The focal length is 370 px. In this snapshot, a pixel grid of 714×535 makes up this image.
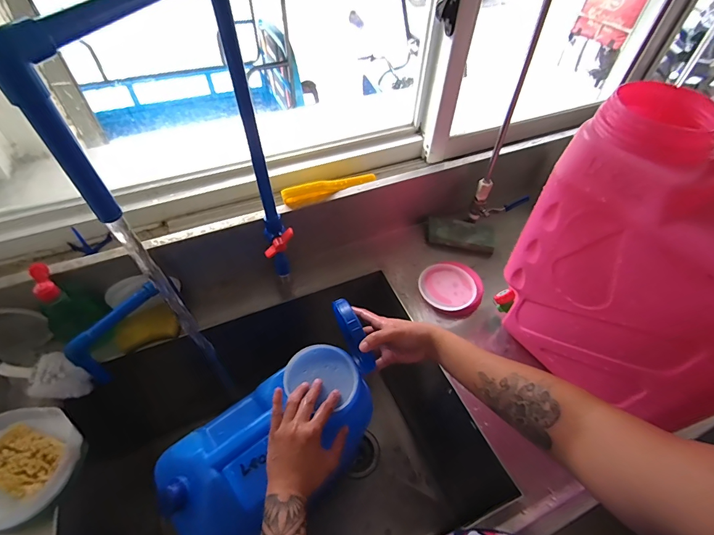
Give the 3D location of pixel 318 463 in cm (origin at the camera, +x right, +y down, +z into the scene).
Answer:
(-5.1, 25.9, 49.6)

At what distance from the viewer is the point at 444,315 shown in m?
0.718

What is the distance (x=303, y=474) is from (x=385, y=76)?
7.981ft

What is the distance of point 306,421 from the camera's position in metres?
0.514

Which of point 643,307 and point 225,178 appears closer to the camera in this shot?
point 643,307

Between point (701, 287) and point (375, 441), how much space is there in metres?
0.733

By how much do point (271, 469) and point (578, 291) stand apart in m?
0.472

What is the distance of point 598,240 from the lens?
0.457 metres

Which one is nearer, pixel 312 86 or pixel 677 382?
pixel 677 382

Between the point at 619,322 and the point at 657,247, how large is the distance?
0.110 meters

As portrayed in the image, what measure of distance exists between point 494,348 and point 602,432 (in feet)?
1.054

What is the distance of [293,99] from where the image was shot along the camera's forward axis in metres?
1.935

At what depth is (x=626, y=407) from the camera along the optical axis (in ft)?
1.686

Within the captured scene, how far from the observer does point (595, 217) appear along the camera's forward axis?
44.6 cm

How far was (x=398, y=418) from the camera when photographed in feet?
3.102

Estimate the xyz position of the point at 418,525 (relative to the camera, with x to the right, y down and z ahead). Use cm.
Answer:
(13.3, 56.0, 81.1)

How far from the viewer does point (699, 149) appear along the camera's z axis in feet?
1.256

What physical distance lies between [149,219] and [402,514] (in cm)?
79.6

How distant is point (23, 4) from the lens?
28.54 inches

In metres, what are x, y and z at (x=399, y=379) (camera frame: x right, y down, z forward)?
(0.108, 0.286, 0.957)

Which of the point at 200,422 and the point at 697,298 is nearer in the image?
the point at 697,298

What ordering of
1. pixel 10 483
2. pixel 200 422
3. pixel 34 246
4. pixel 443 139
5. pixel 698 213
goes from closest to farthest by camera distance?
pixel 698 213 < pixel 10 483 < pixel 34 246 < pixel 443 139 < pixel 200 422

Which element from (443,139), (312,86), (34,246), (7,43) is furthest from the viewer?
(312,86)
